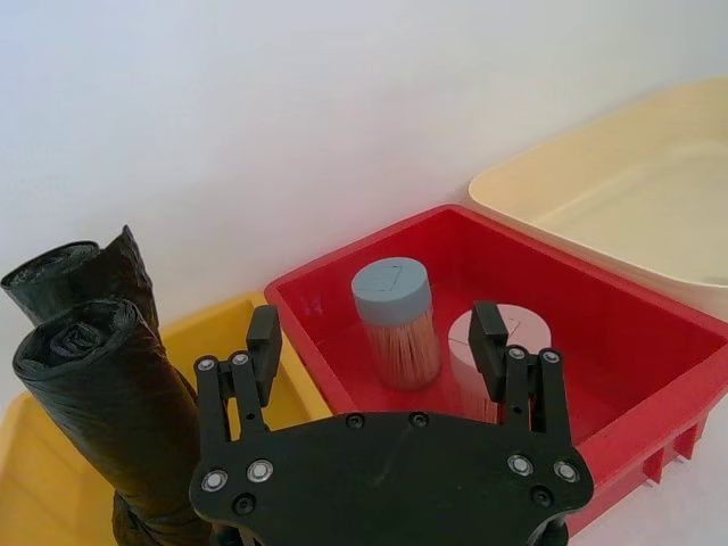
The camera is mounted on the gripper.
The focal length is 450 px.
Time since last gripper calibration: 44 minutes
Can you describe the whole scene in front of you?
Several plastic bins stand in a row against a pale wall. The yellow one on the left holds black plastic rolls, the red one in the middle holds two lidded containers of thin sticks, and the cream one on the right looks empty as far as I can see. My black gripper is open in the foreground.
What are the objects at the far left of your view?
Rolls of black plastic bags
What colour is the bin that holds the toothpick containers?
The bin is red.
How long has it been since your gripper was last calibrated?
It has been 44 minutes since my gripper was last calibrated.
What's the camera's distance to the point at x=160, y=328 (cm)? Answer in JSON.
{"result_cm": 35}
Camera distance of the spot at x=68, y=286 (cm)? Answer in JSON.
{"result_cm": 21}
